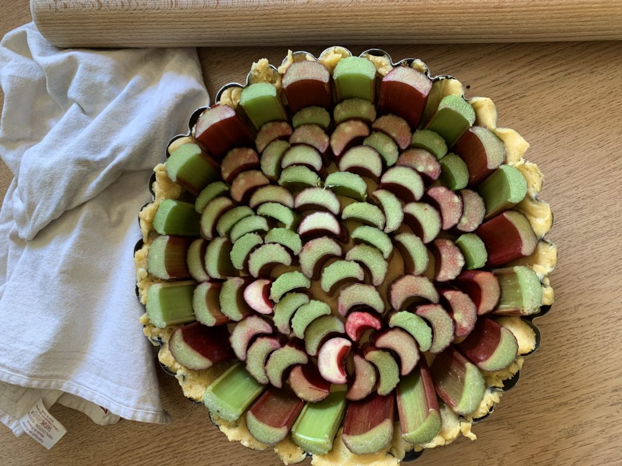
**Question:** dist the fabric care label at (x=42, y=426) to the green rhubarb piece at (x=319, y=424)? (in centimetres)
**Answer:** about 19.5 centimetres

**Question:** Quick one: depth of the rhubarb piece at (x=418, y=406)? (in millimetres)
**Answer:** about 451 millimetres

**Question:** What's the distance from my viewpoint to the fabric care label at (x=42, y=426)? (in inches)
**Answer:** about 20.3 inches

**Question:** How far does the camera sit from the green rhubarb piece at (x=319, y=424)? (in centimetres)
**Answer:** about 46.1 centimetres

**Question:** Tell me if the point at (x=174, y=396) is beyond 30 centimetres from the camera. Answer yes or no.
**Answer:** yes

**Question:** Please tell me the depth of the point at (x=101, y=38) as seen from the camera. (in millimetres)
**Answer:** about 519 millimetres

